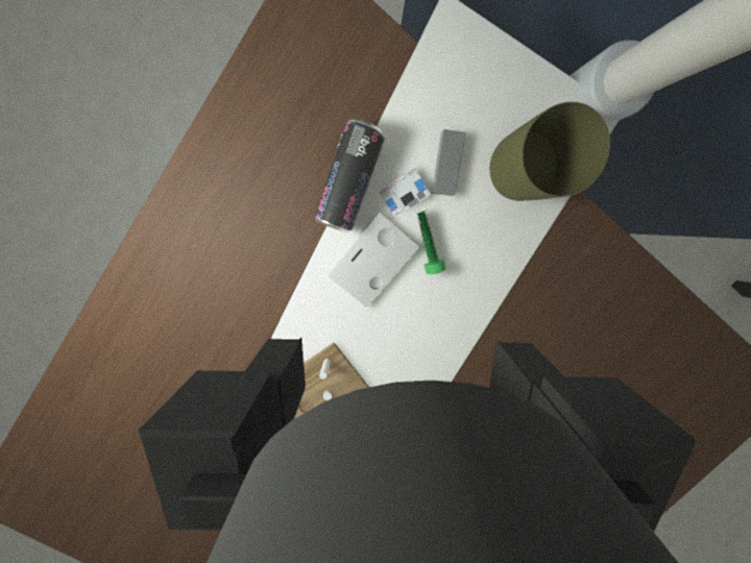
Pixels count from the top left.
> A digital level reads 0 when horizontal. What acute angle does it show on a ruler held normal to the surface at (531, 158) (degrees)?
90
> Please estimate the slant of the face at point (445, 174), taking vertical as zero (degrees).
90
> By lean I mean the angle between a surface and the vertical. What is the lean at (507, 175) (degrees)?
1
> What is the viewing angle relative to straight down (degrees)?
12
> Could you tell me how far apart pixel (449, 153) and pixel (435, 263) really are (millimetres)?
148
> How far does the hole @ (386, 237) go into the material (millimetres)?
8
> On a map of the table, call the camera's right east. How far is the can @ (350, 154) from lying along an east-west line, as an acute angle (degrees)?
69
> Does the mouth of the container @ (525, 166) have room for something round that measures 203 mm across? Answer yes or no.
No.
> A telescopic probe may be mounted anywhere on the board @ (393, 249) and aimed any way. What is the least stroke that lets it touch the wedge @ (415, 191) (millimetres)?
9
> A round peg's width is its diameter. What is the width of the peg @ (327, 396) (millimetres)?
13
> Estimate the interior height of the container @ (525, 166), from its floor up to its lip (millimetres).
88
